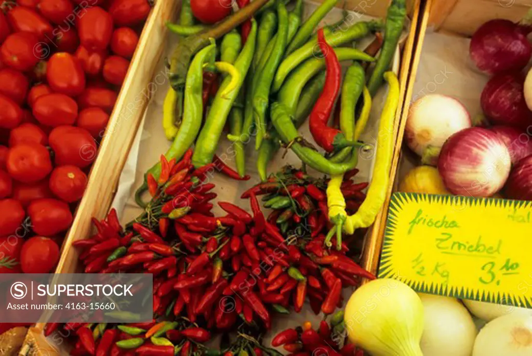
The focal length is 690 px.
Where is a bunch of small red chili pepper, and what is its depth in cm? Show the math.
Position in the image: (304, 200)
Edge pixels: (241, 197), (363, 199)
Apparent size = sqrt((363 - 241)**2 + (199 - 197)**2) = 122 px
True size ~ 12.3 cm
Distance from the camera = focal length * true size / apparent size = 690 * 12.3 / 122 = 69.6 cm
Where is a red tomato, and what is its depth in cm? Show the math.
Position in the image: (72, 146)
Edge pixels: (50, 134), (94, 157)
Apparent size = sqrt((94 - 50)**2 + (157 - 134)**2) = 50 px
True size ~ 5.3 cm
Distance from the camera = focal length * true size / apparent size = 690 * 5.3 / 50 = 73.1 cm
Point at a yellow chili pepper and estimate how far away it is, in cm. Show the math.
Position in the image: (377, 171)
Edge pixels: (339, 239), (398, 83)
Apparent size = sqrt((398 - 339)**2 + (239 - 83)**2) = 167 px
True size ~ 16.3 cm
Distance from the camera = focal length * true size / apparent size = 690 * 16.3 / 167 = 67.3 cm
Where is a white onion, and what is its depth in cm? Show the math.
Position in the image: (434, 121)
Edge pixels: (405, 139), (461, 104)
Apparent size = sqrt((461 - 405)**2 + (139 - 104)**2) = 66 px
True size ~ 6.7 cm
Distance from the camera = focal length * true size / apparent size = 690 * 6.7 / 66 = 70.0 cm
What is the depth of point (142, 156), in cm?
80.2
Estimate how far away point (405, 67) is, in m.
0.73
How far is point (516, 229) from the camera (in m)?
0.62
